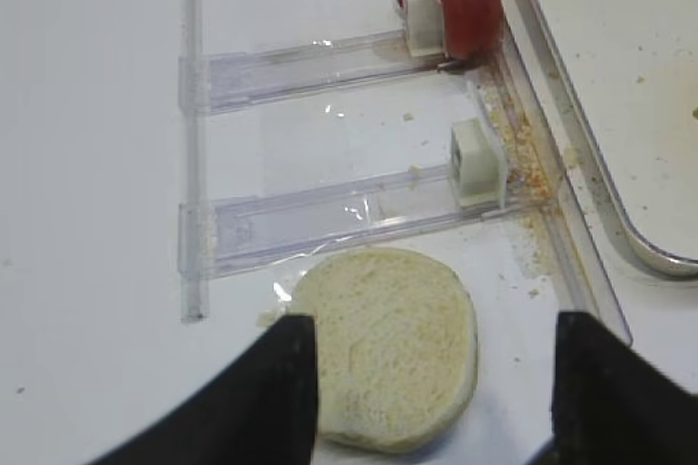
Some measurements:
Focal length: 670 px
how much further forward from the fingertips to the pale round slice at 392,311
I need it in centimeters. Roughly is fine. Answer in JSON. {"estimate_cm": 15}
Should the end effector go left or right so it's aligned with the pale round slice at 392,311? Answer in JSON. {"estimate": "left"}
